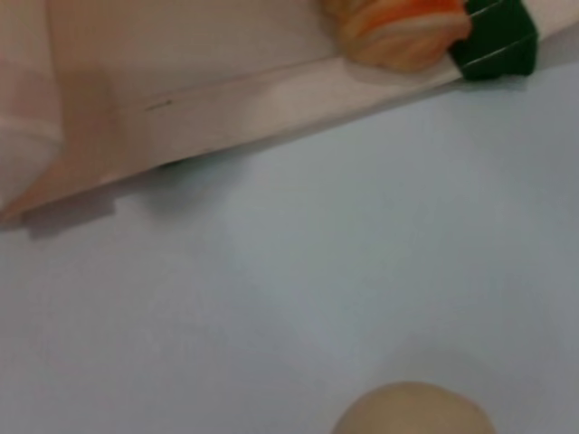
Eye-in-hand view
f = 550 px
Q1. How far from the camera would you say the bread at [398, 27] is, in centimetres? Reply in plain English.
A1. The bread at [398, 27] appears at a camera distance of 23.4 cm.

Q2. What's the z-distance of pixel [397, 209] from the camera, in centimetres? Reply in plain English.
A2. The estimated depth of pixel [397, 209] from the camera is 23.9 cm.

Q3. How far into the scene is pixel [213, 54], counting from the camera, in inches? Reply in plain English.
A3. In camera coordinates, pixel [213, 54] has a depth of 10.2 in.

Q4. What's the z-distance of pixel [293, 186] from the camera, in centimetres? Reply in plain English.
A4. The camera sees pixel [293, 186] at a depth of 24.0 cm.

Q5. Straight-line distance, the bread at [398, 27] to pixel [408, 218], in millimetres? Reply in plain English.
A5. Going straight from the bread at [398, 27] to pixel [408, 218] covers 81 mm.

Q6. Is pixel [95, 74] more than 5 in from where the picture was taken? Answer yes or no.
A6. Yes

